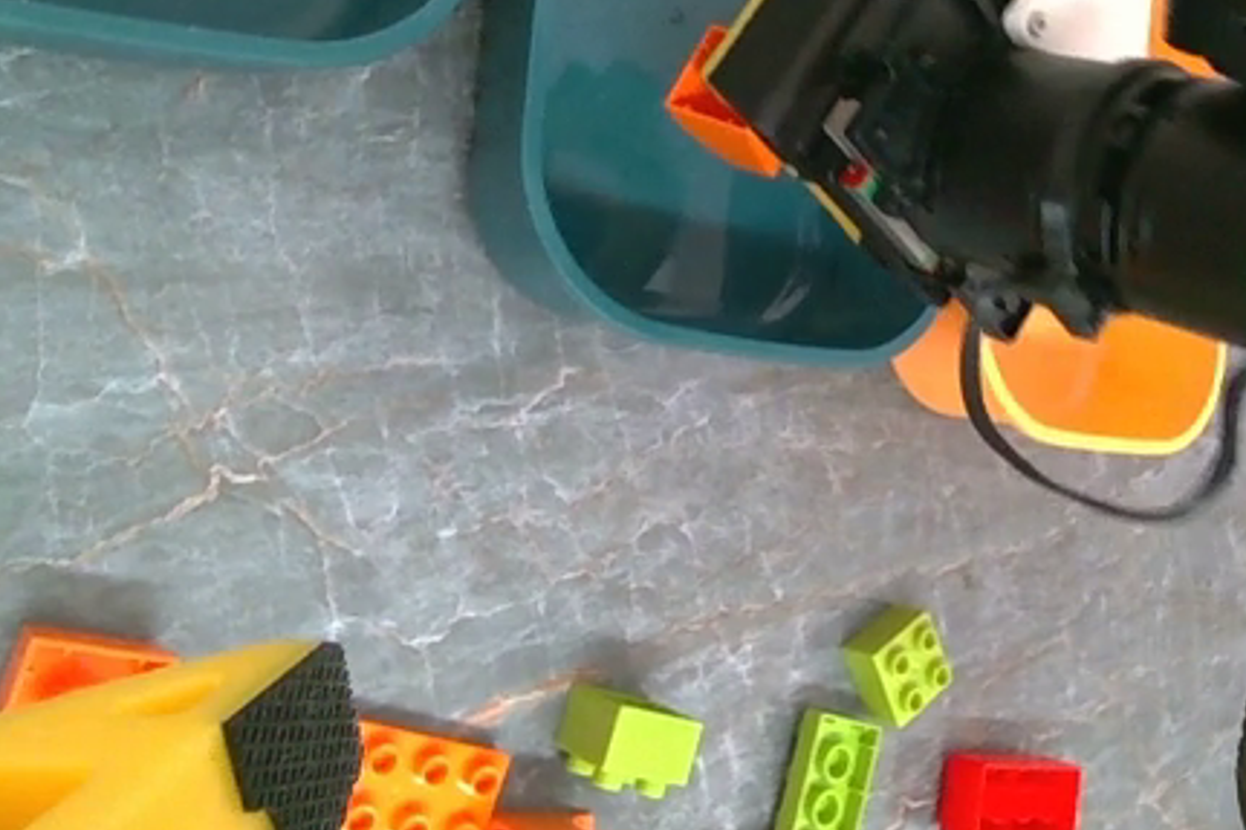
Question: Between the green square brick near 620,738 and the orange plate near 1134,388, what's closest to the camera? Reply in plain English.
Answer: Should be the green square brick.

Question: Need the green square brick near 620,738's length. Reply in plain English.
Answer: Probably 0.043 meters.

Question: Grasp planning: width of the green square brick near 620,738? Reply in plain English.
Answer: Roughly 0.028 meters.

